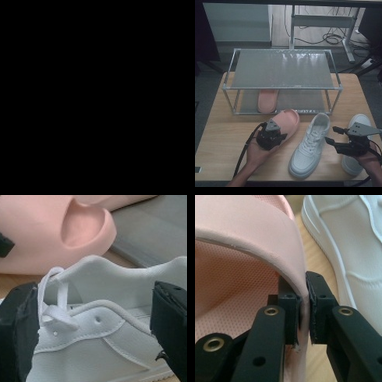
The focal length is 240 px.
Operator: please estimate depth for the surface at column 134, row 201
Give it in cm.
Robot: 44.1 centimetres
Operator: Now determine: the surface at column 35, row 213 or the surface at column 54, row 330, which is farther from the camera?
Robot: the surface at column 35, row 213
Operator: I want the depth gap: how far behind the surface at column 140, row 334 is the surface at column 123, row 302, in cm?
Robot: 6.9 centimetres
Operator: Which one is more distant from the lens: the slipper at column 63, row 232 or the surface at column 65, row 335?
Robot: the slipper at column 63, row 232
Operator: Less than 20 centimetres between the lens and the surface at column 54, row 306? True or false?
Robot: true
Operator: Please estimate how far the surface at column 134, row 201 lies from the slipper at column 63, row 232. Give it in cm.
Robot: 23.3 centimetres
Operator: What is the Euclidean distance between the surface at column 140, row 334 and the surface at column 54, row 330, in cm?
Robot: 6.1 centimetres
